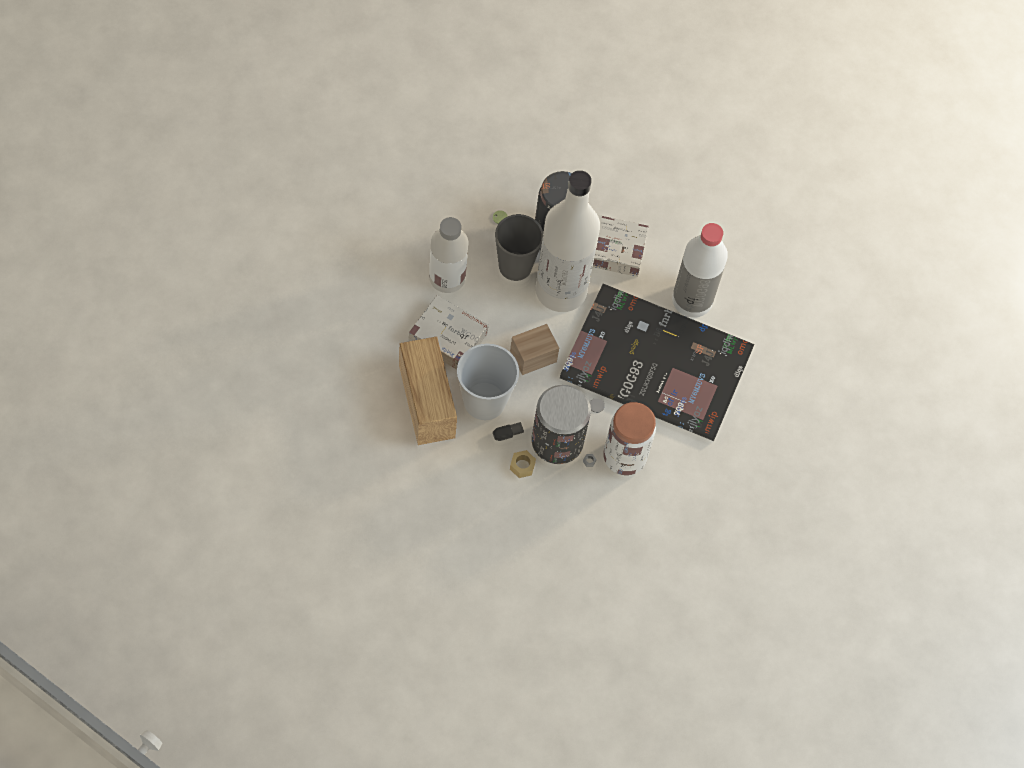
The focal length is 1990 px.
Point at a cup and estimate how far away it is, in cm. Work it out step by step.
Location: (487, 380)
Edge pixels: (488, 344), (488, 419)
Span in the image = 419 - 344 = 75 px
True span ≈ 10.5 cm
Distance = focal length * true span / span in the image = 1990 * 10.5 / 75 = 278.6 cm
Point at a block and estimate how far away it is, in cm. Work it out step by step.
Location: (427, 390)
Edge pixels: (415, 340), (439, 440)
Span in the image = sqrt((439 - 415)^2 + (440 - 340)^2) = 103 px
True span ≈ 14.3 cm
Distance = focal length * true span / span in the image = 1990 * 14.3 / 103 = 276.3 cm
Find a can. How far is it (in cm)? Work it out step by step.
Location: (560, 424)
Edge pixels: (534, 419), (586, 429)
Span in the image = sqrt((586 - 534)^2 + (429 - 419)^2) = 53 px
True span ≈ 7.2 cm
Distance = focal length * true span / span in the image = 1990 * 7.2 / 53 = 270.3 cm
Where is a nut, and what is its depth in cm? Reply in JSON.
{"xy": [525, 457], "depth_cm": 276.8}
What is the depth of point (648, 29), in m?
3.113
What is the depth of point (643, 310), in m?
2.876
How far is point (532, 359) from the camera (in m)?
2.802
